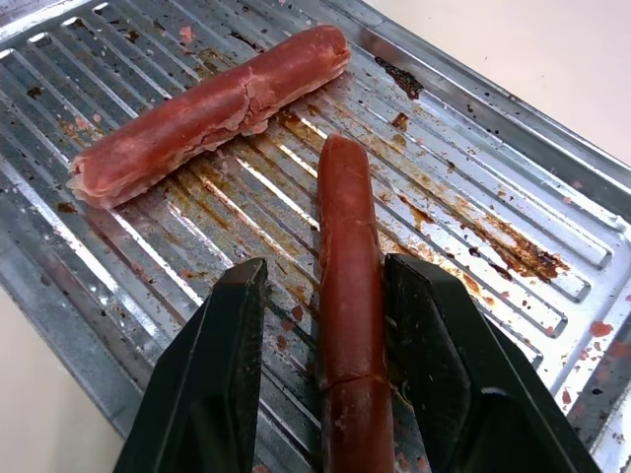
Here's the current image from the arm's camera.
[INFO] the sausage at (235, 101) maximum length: 10 centimetres
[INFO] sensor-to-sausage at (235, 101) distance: 12 centimetres
